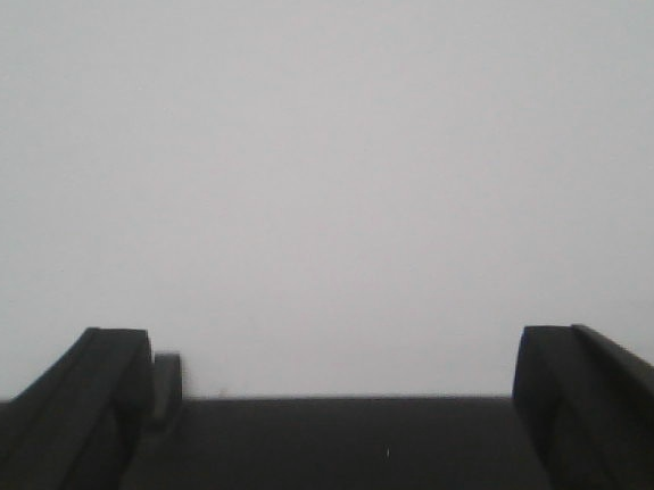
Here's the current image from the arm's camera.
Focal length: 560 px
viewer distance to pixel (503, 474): 68.2 centimetres
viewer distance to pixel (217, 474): 66.8 centimetres
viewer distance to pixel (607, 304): 78.9 centimetres
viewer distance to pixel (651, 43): 70.3 centimetres
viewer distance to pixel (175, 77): 71.6 centimetres
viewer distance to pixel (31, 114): 72.0 centimetres
